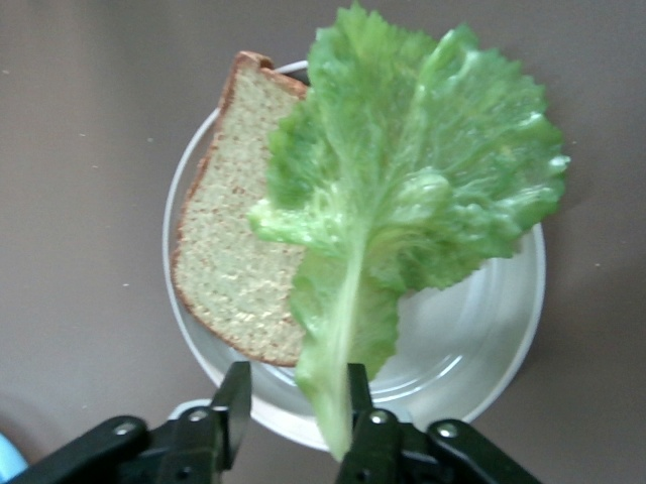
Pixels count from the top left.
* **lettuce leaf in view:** yes
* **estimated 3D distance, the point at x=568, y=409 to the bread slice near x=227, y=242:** 188 mm
